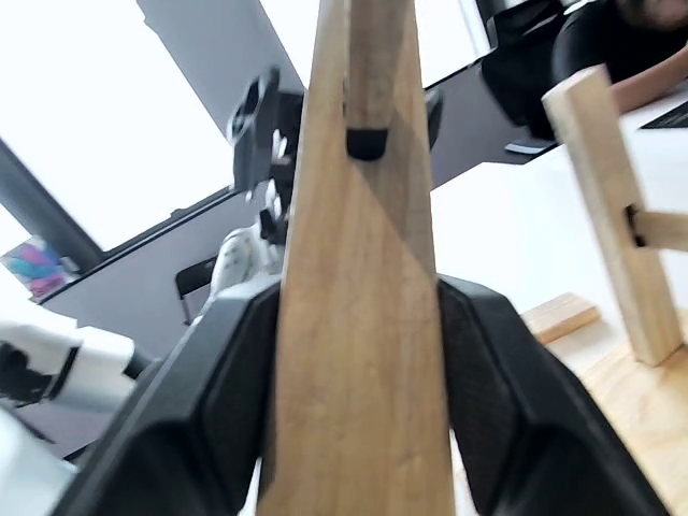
Please report the distance between the lens and point <291, 297>. Measure in centimeters. Tell me briefly. Its depth is about 8.2 cm.
Find the depth of point <400, 287>. Measure in centimeters. Tell me briefly. Around 8.4 cm.
Estimate the distance from the camera to point <665, 497>. Measure in centimeters. Tell me briefly. The depth is 17.8 cm.
